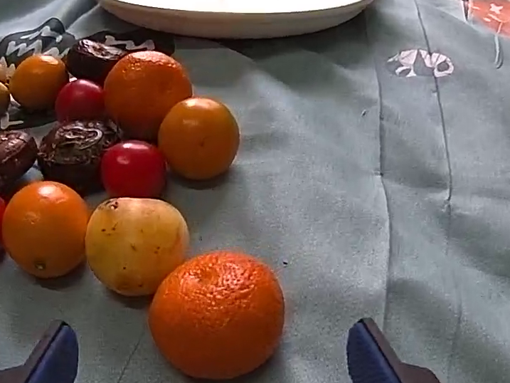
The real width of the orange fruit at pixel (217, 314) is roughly 4.4cm.
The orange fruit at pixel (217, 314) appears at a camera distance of 12.9cm.
